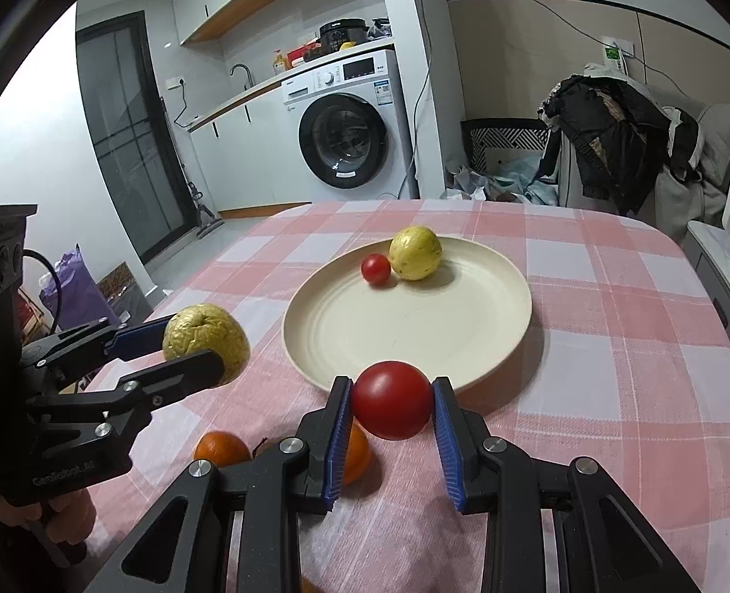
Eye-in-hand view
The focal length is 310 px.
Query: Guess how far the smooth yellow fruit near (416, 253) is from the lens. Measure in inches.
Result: roughly 10.1 inches
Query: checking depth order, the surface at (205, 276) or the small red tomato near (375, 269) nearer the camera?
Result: the small red tomato near (375, 269)
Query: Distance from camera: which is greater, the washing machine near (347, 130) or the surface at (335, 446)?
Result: the washing machine near (347, 130)
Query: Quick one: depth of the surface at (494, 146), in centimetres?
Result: roughly 145.3 centimetres
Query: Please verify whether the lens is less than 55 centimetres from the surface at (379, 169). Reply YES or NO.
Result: NO
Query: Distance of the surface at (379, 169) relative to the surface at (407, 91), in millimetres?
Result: roughly 376 millimetres
